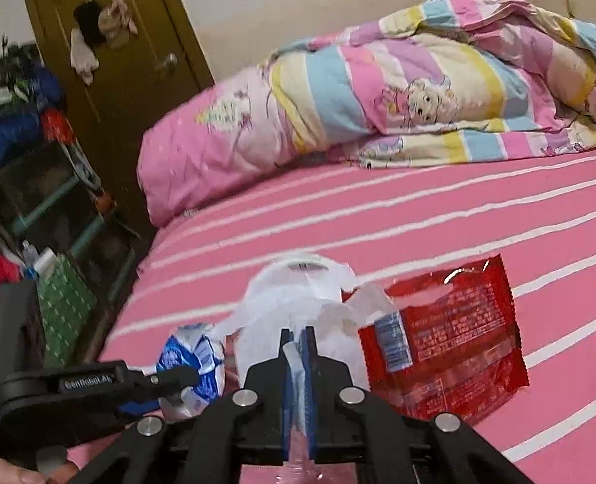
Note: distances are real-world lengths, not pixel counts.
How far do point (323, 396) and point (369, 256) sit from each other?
24.4 cm

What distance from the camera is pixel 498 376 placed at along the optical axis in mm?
143

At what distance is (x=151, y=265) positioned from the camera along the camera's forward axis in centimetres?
44.5

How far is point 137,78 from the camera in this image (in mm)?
1277

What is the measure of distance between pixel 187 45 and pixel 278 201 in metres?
1.330

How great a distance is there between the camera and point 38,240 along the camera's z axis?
1010 millimetres

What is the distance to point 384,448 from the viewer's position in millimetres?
56

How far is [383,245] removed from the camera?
31.8 cm

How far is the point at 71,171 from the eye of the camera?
4.241 ft

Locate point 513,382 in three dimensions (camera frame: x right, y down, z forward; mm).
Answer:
(142, 88, 145)

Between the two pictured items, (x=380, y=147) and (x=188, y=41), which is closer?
(x=380, y=147)

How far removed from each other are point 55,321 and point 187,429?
1.113 metres

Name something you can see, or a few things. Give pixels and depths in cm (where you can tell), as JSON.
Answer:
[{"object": "thin white plastic bag", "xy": [290, 294]}, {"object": "flat red snack wrapper", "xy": [443, 338], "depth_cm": 14.2}]

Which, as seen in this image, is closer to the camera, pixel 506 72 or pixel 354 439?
pixel 354 439

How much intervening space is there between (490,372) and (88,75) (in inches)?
76.45

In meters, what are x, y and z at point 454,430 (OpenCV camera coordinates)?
(0.041, 0.048, 0.059)

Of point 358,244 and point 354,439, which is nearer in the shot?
point 354,439

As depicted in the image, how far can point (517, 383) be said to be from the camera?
145 mm
